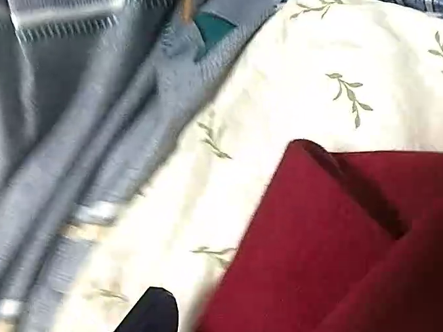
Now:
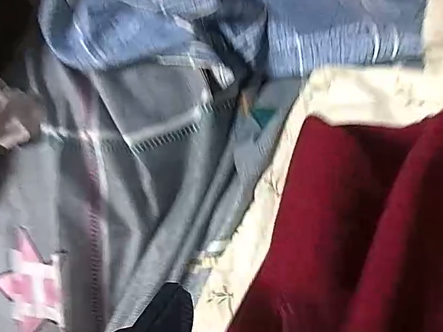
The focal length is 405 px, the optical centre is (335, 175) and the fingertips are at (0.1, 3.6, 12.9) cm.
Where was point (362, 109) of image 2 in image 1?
[379, 58]
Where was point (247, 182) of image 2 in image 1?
[172, 120]
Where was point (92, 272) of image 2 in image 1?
out of view
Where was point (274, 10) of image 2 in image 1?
out of view
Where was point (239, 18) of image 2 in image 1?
out of view
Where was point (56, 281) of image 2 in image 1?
out of view
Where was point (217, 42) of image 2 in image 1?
out of view
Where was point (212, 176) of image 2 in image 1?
[118, 95]
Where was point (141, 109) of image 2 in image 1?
out of view
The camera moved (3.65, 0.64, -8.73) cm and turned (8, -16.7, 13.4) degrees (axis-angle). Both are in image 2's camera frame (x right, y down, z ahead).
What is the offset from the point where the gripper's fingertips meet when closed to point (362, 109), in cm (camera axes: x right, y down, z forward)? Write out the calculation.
In image 1: (379, 58)
Lens distortion: small
Corrected for the turn = (379, 58) rotated by (-8, 16.7, -13.4) degrees = (478, 90)
Disparity in x = 478 - 362 = 116 px
Pixels from centre = 478 - 335 = 143 px
Depth = (focal length * move right - pixels from centre * move ahead) / disparity = (405 * 3.65 - 143 * (-8.73)) / 116 = (1478.25 - (-1248.39)) / 116 = 2726.64 / 116 = 23.5 cm
Right of the camera = (x - centre x) * depth / focal length = (362 - 335) * 23.5 / 405 = 1.6 cm
Down from the camera = (y - centre y) * depth / focal length = (109 - 175) * 23.5 / 405 = -3.8 cm
From the fingertips = (right, down, depth) - fingertips = (1.6, -3.8, 23.5) - (0.1, 3.6, 12.9) = (1.5, -7.4, 10.6) cm
Would closing now pinch that exact spot? no
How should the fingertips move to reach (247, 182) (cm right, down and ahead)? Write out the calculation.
In image 1: (172, 120)
Lens distortion: too large to triangulate
Estimated depth: about 25.6 cm
Right of the camera = (x - centre x) * depth / focal length = (247 - 335) * 25.6 / 405 = -5.6 cm
Down from the camera = (y - centre y) * depth / focal length = (182 - 175) * 25.6 / 405 = 0.4 cm
From the fingertips = (right, down, depth) - fingertips = (-5.6, 0.4, 25.6) - (0.1, 3.6, 12.9) = (-5.7, -3.2, 12.7) cm
Would closing now pinch that exact spot? no
